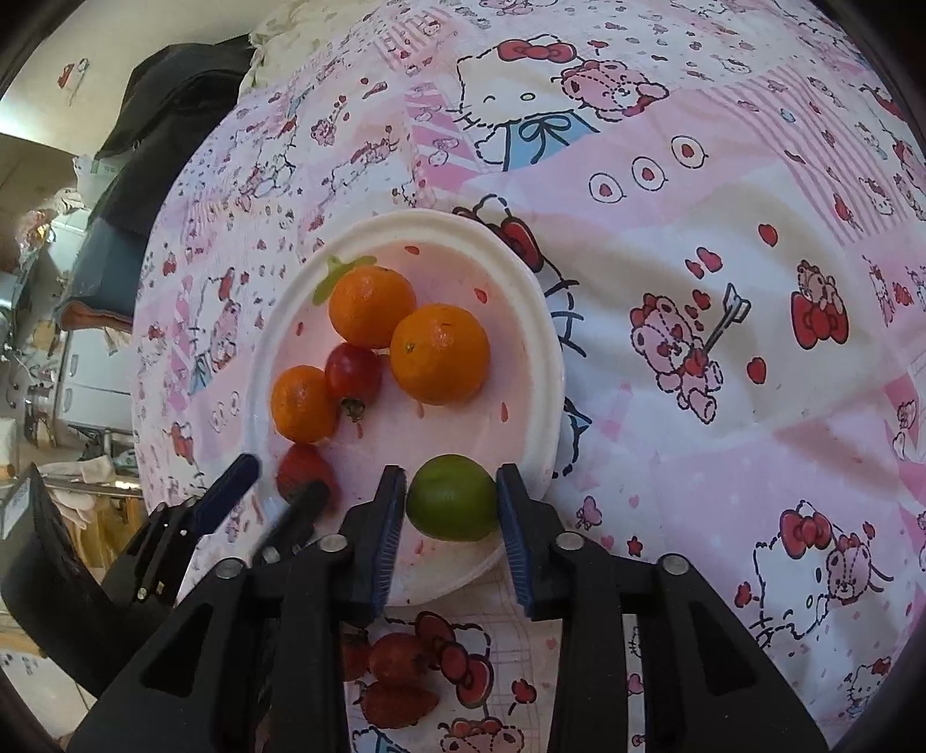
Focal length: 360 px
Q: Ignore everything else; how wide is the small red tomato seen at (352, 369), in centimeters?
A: 3.3 cm
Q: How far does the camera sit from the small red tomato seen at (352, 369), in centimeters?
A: 17.2 cm
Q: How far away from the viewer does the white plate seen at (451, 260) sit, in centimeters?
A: 16.5 cm
